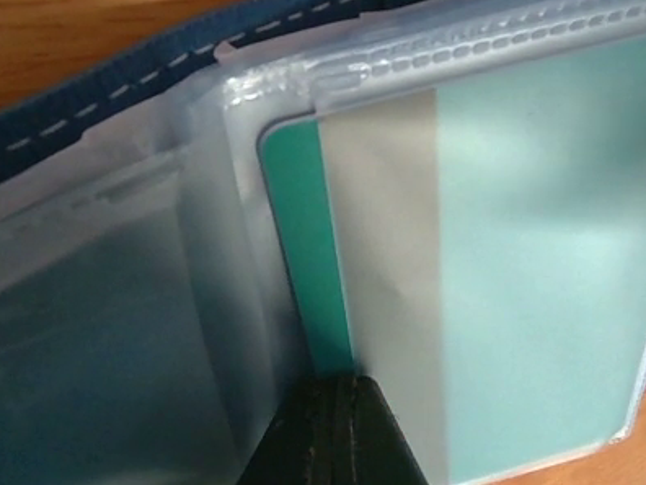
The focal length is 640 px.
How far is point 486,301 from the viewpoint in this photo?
0.089 m

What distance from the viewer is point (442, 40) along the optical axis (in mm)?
61

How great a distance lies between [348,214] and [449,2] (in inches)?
0.99

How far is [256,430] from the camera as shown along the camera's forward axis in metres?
0.098

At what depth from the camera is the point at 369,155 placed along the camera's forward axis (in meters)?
0.067

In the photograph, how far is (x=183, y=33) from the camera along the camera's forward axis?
0.057 m

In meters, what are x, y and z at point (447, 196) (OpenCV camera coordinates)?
(0.015, -0.005, 0.074)

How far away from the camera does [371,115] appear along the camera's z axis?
64 mm

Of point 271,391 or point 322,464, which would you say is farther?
point 271,391

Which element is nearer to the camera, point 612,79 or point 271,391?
point 612,79

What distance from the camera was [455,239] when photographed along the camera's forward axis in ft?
0.260

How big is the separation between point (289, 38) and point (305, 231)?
0.022 metres

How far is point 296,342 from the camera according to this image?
0.280ft

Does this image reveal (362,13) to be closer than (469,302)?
Yes

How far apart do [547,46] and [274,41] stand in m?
0.028

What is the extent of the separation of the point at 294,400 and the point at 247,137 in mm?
38

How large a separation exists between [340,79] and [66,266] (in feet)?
0.110

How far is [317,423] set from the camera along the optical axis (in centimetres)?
7.9

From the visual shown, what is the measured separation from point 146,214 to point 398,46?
1.20 inches

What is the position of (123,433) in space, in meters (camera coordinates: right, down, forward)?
(-0.026, 0.025, 0.085)

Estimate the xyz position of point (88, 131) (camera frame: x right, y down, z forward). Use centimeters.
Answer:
(-2.2, -1.0, 5.8)
